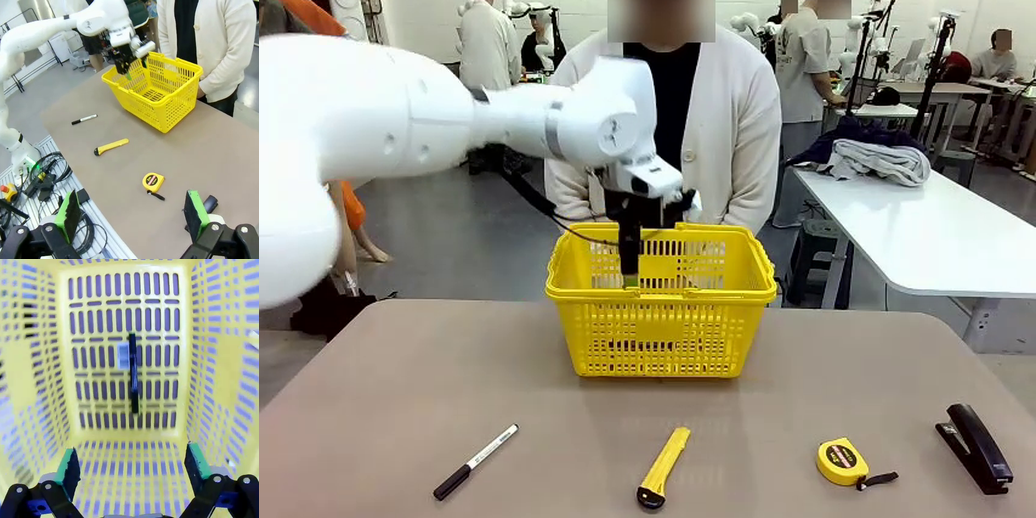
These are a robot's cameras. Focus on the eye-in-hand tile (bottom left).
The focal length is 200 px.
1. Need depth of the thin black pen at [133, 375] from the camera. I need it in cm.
28.0 centimetres.
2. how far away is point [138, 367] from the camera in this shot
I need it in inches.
11.4 inches.
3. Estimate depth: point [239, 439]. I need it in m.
0.158 metres.
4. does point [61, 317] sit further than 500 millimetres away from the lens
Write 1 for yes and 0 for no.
0
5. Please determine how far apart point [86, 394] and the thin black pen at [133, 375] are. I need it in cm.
8.3 centimetres.
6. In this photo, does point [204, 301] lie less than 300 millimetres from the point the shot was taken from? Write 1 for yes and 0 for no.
1
